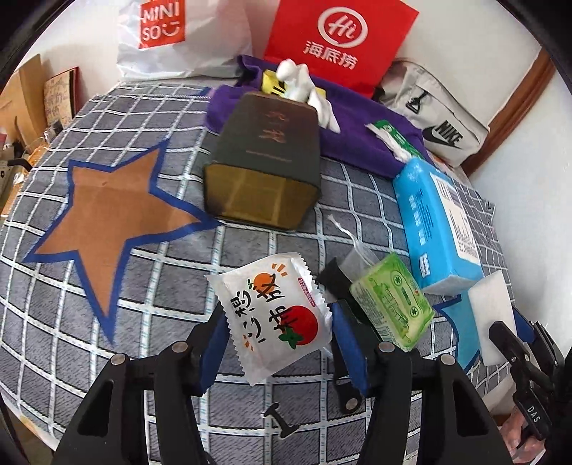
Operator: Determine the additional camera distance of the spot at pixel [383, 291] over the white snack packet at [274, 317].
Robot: About 1.8 inches.
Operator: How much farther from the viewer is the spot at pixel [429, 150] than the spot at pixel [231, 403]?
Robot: About 11.3 inches.
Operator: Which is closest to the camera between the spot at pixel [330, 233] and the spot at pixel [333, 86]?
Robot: The spot at pixel [330, 233].
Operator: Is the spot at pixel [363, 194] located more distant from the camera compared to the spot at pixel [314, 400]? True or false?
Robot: True.
